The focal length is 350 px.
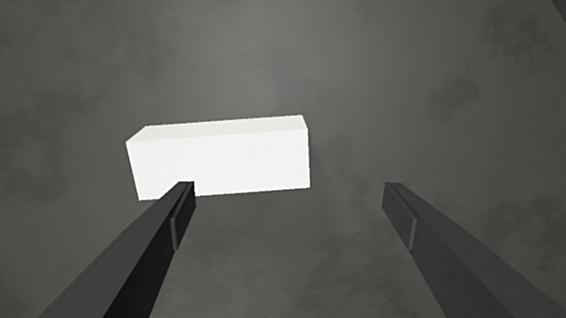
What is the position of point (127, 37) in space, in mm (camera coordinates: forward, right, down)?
(253, -112, -88)

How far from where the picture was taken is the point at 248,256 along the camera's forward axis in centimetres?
32.2

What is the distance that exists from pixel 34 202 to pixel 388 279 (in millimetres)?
323

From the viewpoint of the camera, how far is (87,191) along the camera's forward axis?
0.294 m

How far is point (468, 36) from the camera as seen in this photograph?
26.2 centimetres

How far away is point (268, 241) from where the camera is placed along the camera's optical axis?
0.318m

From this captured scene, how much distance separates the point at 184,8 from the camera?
248mm

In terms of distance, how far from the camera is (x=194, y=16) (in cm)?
25.0

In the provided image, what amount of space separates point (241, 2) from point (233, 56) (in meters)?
0.037

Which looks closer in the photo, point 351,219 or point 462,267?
point 462,267

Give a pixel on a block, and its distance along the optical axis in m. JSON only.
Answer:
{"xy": [221, 156], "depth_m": 0.244}

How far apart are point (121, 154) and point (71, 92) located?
0.058 m

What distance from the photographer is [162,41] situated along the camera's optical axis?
255mm

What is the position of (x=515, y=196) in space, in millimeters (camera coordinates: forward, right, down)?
(311, 205, 33)

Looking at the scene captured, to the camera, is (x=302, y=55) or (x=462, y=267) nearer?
(x=462, y=267)

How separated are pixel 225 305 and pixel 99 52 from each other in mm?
248

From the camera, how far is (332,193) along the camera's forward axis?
30.3 cm

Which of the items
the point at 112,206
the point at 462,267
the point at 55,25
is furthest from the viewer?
the point at 112,206
